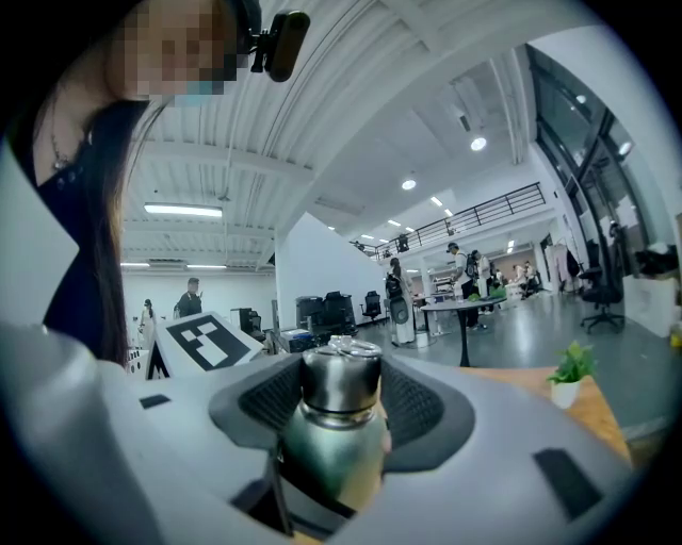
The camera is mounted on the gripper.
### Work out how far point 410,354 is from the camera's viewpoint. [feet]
6.8

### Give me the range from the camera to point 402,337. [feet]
8.6

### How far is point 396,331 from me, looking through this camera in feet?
8.9

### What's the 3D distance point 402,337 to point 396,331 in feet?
0.5

